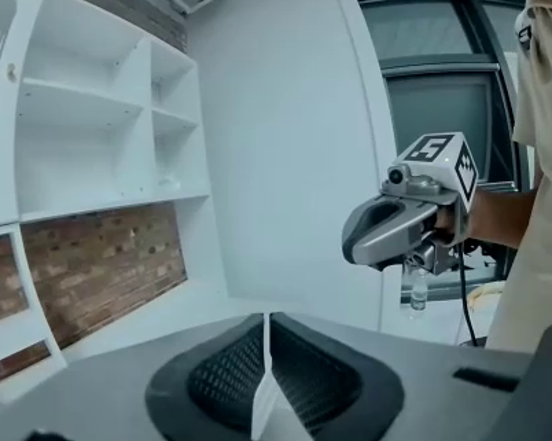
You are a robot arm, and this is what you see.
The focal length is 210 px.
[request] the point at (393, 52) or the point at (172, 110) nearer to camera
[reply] The point at (172, 110).
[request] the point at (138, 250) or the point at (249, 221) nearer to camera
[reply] The point at (138, 250).
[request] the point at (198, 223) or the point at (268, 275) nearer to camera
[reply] The point at (198, 223).
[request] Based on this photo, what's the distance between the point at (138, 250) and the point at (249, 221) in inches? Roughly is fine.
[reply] 24 inches.
